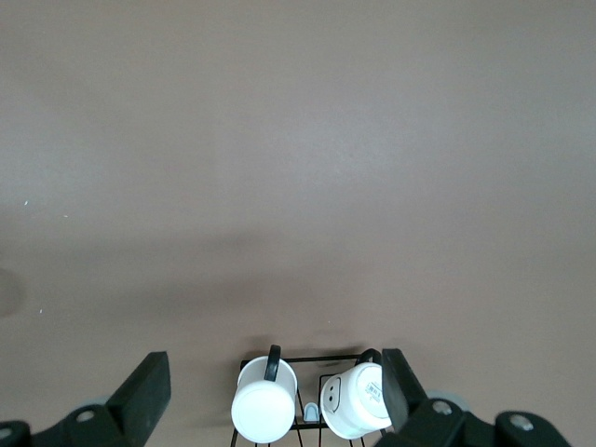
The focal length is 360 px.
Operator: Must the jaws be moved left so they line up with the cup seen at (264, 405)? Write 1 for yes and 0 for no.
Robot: 1
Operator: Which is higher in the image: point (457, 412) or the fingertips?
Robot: the fingertips
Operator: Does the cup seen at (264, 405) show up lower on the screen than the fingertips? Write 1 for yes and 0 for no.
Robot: 1
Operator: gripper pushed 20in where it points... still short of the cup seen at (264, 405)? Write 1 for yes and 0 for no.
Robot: 0
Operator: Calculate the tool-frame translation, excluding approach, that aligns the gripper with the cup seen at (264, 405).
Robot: left: 1.4in; down: 8.7in
